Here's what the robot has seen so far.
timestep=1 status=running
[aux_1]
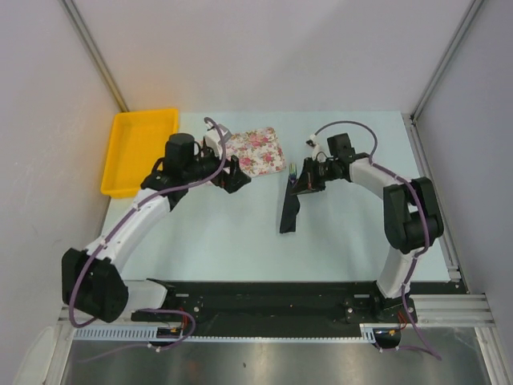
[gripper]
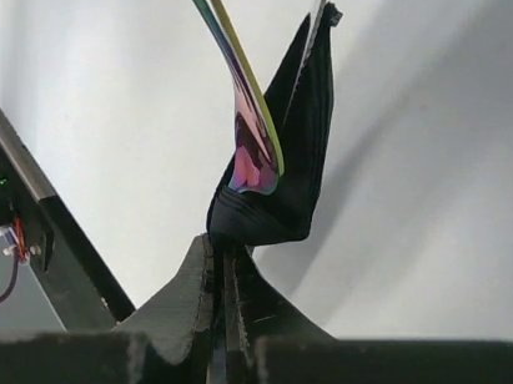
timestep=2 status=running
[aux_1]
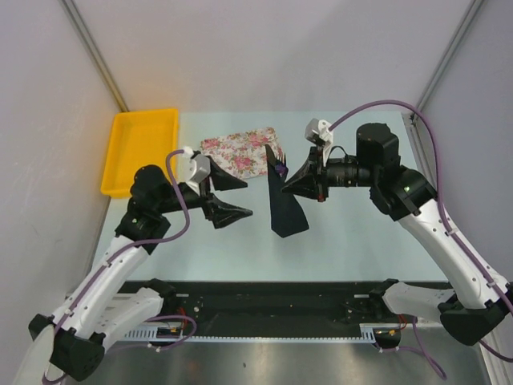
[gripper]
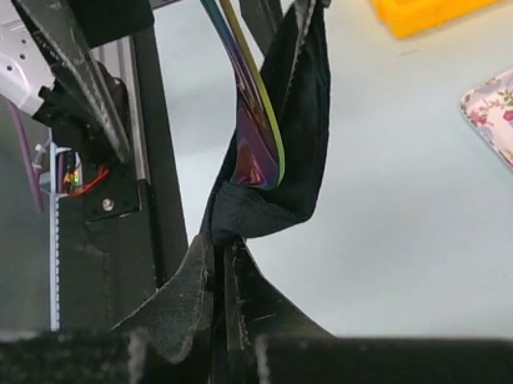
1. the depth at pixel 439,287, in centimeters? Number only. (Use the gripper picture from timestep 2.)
48.6
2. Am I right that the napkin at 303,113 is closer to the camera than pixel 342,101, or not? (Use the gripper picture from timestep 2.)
Yes
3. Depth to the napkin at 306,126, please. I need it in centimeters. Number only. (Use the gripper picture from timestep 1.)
12.0
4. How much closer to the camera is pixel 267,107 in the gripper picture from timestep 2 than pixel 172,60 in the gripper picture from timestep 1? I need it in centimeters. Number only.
18.5
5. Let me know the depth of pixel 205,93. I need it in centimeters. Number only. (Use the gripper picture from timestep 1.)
28.1
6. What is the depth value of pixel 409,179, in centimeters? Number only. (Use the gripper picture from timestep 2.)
54.1
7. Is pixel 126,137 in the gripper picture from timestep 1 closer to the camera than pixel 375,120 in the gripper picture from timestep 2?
Yes
